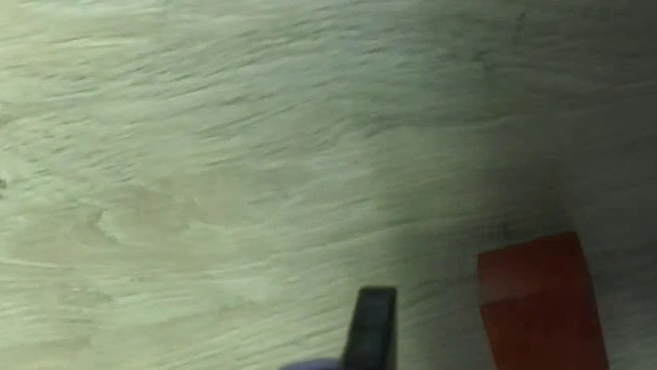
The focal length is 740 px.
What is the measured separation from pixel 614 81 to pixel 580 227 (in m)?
0.057

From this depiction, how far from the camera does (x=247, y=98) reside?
27.8 cm

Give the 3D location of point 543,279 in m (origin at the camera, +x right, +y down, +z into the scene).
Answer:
(0.074, 0.032, 0.249)

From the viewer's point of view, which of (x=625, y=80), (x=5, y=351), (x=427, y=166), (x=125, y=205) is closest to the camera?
(x=625, y=80)

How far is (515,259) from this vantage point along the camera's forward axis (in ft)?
0.883

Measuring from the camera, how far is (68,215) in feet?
1.008

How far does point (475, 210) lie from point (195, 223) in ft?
0.356

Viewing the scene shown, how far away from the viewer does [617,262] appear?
10.85 inches

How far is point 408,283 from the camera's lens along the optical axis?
29.4 centimetres

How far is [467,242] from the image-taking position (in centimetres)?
28.3

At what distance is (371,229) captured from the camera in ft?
0.945

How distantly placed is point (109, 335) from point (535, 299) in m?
0.182

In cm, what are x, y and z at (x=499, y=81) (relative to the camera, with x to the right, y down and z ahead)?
(6.0, -3.6, 26.0)

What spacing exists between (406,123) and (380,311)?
0.138 m

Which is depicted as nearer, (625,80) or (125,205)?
(625,80)

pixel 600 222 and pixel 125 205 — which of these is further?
pixel 125 205

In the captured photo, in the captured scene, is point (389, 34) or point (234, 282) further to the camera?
point (234, 282)

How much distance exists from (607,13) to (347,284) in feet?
0.462

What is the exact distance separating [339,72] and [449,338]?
116 millimetres

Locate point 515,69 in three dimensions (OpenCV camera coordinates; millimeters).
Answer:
(66, -40, 257)

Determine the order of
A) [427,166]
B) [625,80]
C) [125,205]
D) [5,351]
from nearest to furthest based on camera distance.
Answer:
[625,80] < [427,166] < [125,205] < [5,351]

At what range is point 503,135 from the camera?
0.266 metres

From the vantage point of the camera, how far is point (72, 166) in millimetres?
299
